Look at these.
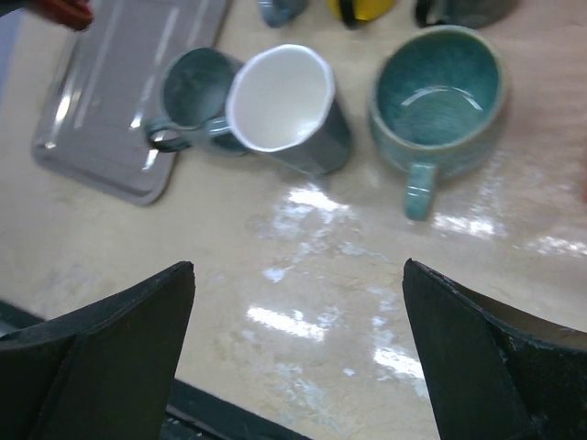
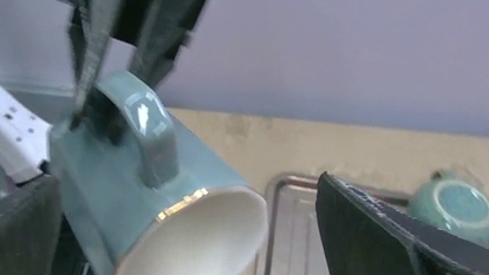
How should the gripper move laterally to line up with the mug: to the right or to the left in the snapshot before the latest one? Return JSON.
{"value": "right"}
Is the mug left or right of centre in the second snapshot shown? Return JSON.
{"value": "left"}
